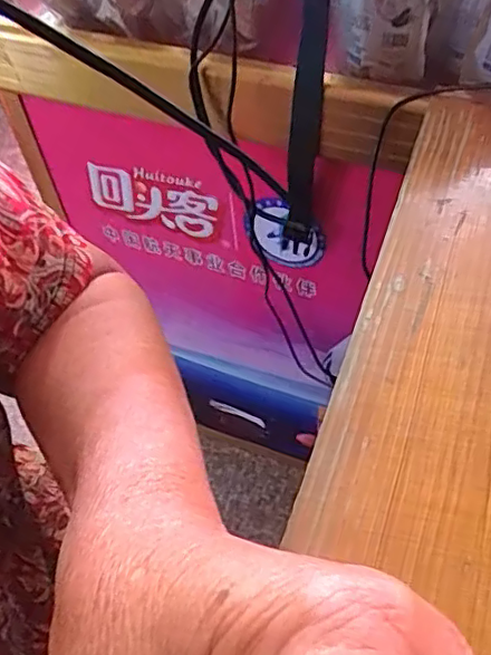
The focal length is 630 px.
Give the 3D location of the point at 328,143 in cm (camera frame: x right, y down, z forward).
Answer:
(7.1, -15.5, 52.7)

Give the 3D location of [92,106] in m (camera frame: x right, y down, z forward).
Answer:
(-0.149, -0.216, 0.622)

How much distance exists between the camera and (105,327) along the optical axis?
0.265 metres

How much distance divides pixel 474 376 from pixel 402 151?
0.275 meters

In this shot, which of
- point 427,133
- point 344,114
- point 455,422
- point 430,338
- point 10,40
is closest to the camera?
point 455,422

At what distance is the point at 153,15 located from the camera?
60.2 centimetres

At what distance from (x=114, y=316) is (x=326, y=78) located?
0.321m

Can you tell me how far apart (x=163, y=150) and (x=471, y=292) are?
0.406 metres

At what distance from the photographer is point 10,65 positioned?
61.7 centimetres

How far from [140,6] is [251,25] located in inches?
5.32

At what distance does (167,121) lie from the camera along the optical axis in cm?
59.0

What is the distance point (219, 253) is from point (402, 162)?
0.270 meters

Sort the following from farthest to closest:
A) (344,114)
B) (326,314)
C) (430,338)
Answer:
(326,314) → (344,114) → (430,338)

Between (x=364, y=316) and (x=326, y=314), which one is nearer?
(x=364, y=316)

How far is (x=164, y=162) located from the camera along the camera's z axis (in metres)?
0.646

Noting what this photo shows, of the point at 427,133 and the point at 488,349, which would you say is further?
the point at 427,133

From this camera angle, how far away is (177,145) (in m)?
0.614

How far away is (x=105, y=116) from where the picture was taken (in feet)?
2.078

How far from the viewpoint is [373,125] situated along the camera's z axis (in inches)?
19.49

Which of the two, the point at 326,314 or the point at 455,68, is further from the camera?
the point at 326,314

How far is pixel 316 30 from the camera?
1.591 feet

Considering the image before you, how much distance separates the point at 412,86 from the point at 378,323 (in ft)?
0.850

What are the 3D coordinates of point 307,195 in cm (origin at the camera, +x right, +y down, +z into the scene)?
(6.3, -13.3, 63.1)
